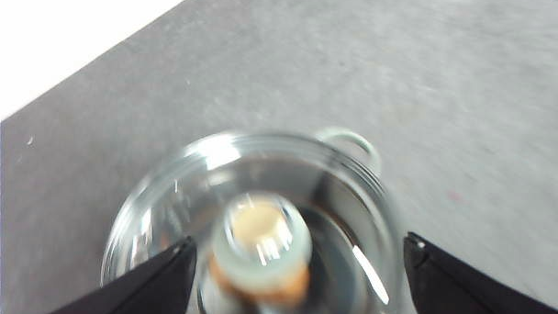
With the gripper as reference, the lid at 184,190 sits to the left.
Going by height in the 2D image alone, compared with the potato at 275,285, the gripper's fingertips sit higher.
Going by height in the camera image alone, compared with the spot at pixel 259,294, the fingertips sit higher.
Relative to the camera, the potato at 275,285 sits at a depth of 0.291 m.
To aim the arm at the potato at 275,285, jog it 0.017 m to the left and 0.110 m down.
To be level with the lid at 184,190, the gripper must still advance 0.216 m.
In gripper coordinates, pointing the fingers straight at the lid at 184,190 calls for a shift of 0.101 m to the left and 0.076 m down.
